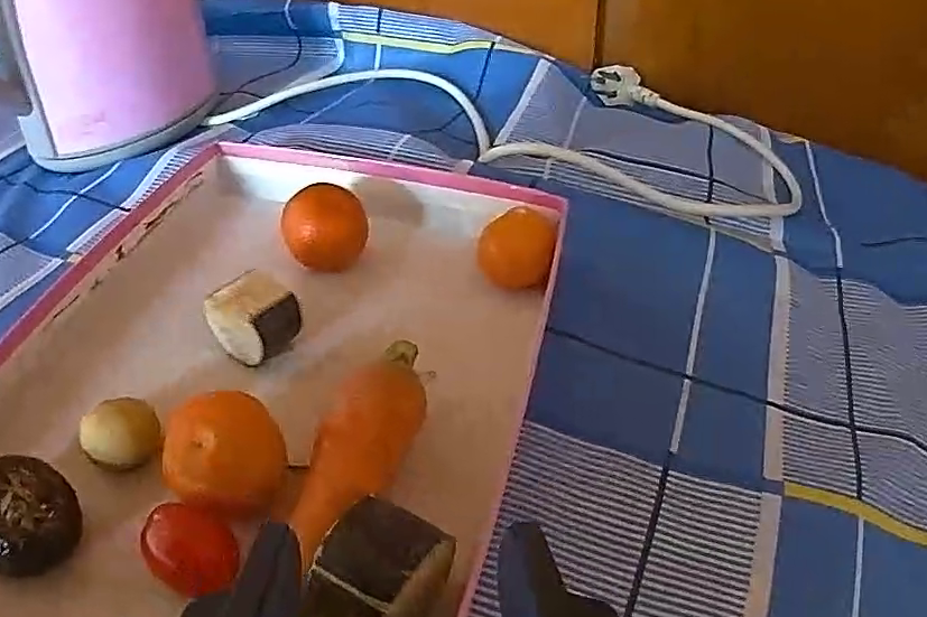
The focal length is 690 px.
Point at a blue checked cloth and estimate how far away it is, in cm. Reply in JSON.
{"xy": [870, 446], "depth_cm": 23.1}
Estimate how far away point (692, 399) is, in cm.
25.6
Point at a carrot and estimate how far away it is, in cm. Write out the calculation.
Position in the image: (371, 421)
Edge pixels: (316, 435), (395, 476)
Span in pixels = sqrt((395 - 316)^2 + (476 - 435)^2) = 89 px
Real span: about 2.7 cm
Depth = focal length * real span / span in pixels = 690 * 2.7 / 89 = 20.9 cm
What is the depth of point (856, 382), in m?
0.257
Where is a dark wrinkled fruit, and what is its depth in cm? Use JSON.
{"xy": [17, 512], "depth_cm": 18.6}
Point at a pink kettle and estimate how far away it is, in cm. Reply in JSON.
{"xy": [104, 72], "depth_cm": 36.5}
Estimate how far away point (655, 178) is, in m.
0.354
